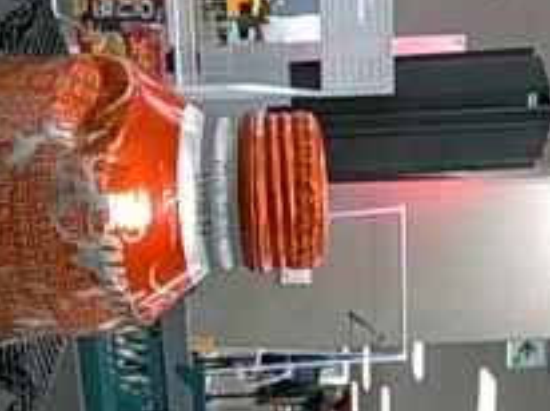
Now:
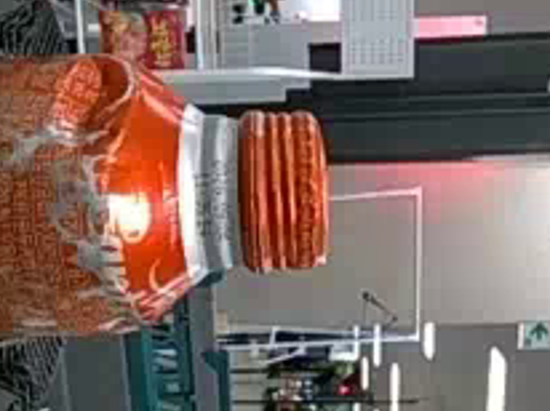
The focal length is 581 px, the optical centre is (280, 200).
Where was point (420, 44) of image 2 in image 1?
[400, 61]
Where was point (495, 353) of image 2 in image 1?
[484, 373]
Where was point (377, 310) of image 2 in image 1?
[365, 331]
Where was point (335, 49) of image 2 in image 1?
[315, 66]
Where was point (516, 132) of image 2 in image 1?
[497, 147]
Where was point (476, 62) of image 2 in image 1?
[455, 78]
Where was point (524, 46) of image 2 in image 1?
[503, 62]
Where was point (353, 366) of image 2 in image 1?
[343, 390]
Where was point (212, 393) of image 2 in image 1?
out of view
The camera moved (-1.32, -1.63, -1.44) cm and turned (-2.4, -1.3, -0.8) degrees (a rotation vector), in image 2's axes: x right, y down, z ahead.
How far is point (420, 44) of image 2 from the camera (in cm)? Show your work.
Match in image 1: (400, 61)
Lens distortion: small
Corrected for the turn = (400, 61) rotated by (2.4, 1.3, 0.8) degrees = (417, 36)
Parallax in y = 36 - 44 = -8 px, too small to triangulate
Depth by eye ≈ 165.1 cm
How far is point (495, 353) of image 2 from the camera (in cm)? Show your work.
Match in image 1: (484, 373)
Lens distortion: small
Corrected for the turn = (484, 373) rotated by (2.4, 1.3, 0.8) degrees = (494, 351)
Parallax in y = 351 - 353 = -2 px, too small to triangulate
Depth by eye ≈ 479.4 cm
